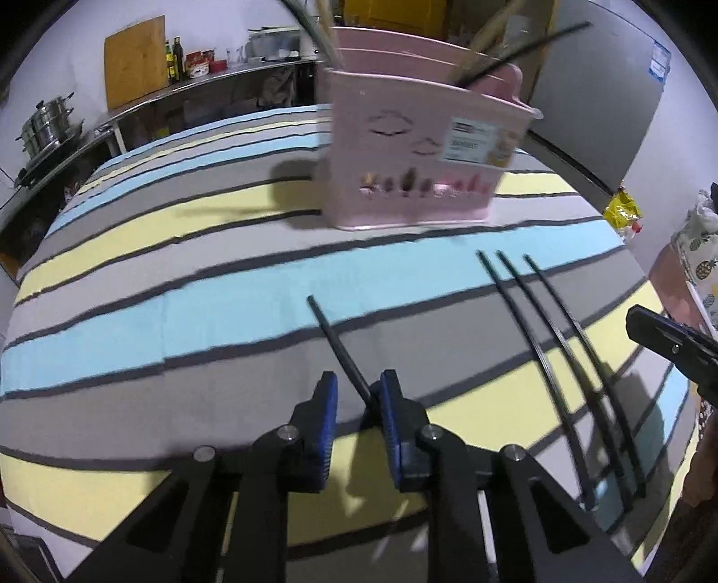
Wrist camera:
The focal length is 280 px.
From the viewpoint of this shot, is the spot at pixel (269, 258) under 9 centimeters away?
No
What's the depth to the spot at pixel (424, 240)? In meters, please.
0.185 meters
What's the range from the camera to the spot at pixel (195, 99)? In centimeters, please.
88.6 centimeters
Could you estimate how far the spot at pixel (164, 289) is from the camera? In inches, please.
5.8 inches
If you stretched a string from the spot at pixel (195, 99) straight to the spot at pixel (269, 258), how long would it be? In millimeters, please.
1426 millimeters
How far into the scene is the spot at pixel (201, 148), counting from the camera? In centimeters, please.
26.4 centimeters
